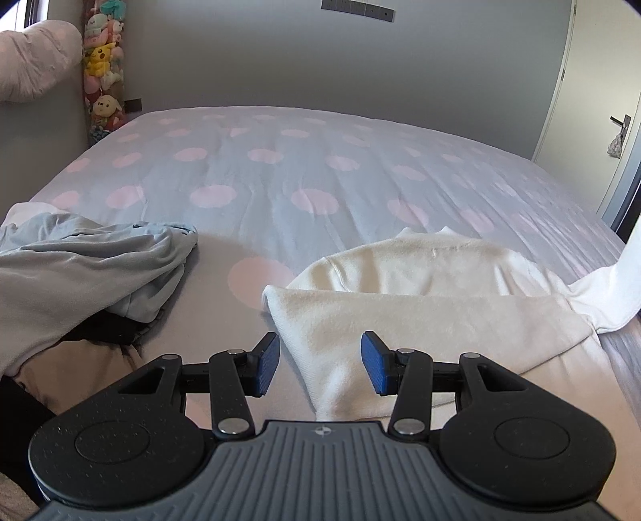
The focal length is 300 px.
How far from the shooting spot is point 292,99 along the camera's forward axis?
1.544m

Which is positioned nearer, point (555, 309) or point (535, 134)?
point (555, 309)

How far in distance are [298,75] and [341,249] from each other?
1.554m

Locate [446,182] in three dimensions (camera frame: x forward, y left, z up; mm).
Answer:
(568, -266, 178)

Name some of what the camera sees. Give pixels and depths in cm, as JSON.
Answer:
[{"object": "polka-dot bed", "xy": [281, 176], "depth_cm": 46.4}, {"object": "cream sweater", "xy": [425, 297], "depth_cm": 29.5}, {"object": "grey garment", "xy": [80, 273], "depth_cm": 17.0}]

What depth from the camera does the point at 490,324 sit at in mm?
282

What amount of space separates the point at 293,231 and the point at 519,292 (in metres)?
0.310

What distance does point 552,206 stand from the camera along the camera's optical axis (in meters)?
0.637

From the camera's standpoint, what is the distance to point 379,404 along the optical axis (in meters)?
0.208

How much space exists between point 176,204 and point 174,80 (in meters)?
1.559

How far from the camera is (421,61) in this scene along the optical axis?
1.436 metres

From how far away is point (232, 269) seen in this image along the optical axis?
0.297 m

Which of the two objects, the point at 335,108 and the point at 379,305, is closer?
the point at 379,305

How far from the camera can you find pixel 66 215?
28.7 centimetres

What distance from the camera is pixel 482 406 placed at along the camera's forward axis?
6.1 centimetres

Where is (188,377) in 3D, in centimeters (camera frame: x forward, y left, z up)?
(8.7, 4.3, -3.6)

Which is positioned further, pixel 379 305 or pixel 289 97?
pixel 289 97

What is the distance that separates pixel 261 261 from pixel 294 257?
0.036m
